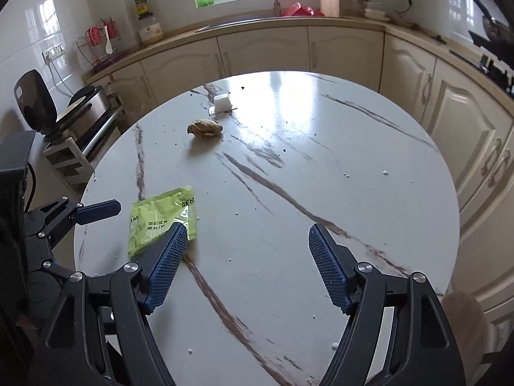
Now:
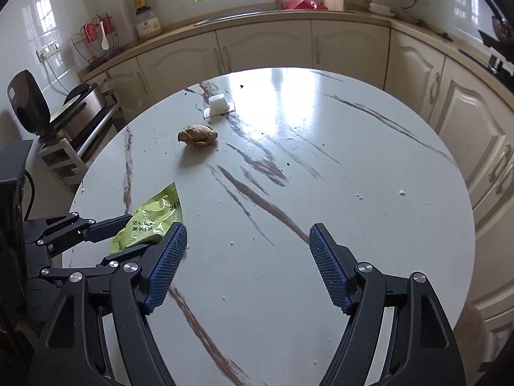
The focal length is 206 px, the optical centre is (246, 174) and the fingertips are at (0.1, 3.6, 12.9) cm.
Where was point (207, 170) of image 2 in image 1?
[214, 156]
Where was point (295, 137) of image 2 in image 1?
[291, 129]
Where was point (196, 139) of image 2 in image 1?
[203, 131]
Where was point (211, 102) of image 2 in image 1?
[216, 101]
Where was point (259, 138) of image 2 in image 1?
[259, 130]
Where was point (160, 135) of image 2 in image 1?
[170, 130]
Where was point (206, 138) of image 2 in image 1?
[213, 130]
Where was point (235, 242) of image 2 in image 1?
[240, 212]
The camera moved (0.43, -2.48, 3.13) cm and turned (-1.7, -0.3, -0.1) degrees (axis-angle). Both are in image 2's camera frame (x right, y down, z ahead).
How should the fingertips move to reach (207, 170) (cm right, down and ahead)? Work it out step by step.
In image 1: (214, 156)
Lens distortion: small
With the camera's turn undone = (214, 156) rotated by (1.7, 0.3, 0.1) degrees = (215, 150)
Parallax in y = 150 - 170 = -20 px
Pixels from centre = 150 - 174 = -24 px
Depth = (focal length * move down - pixels from centre * move ahead) / parallax = (206 * (-2.48) - (-24) * 3.13) / (-20) = (-510.88 - (-75.12)) / (-20) = -435.76 / (-20) = 21.8 cm
Right of the camera = (x - centre x) * depth / focal length = (207 - 246) * 21.8 / 206 = -4.1 cm
Down from the camera = (y - centre y) * depth / focal length = (170 - 174) * 21.8 / 206 = -0.4 cm
From the fingertips = (right, down, depth) - fingertips = (-4.1, -0.4, 21.8) - (0.1, 3.6, 12.9) = (-4.2, -4.0, 8.9) cm
Between the fingers? no
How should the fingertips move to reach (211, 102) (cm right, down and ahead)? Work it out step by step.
In image 1: (216, 101)
Lens distortion: small
With the camera's turn undone = (216, 101) rotated by (1.7, 0.3, 0.1) degrees = (217, 94)
Parallax in y = 94 - 102 = -8 px, too small to triangulate
Depth: about 29.1 cm
Right of the camera: about -5.2 cm
Down from the camera: about -10.6 cm
From the fingertips = (right, down, depth) - fingertips = (-5.2, -10.6, 29.1) - (0.1, 3.6, 12.9) = (-5.3, -14.2, 16.2) cm
Between the fingers? no
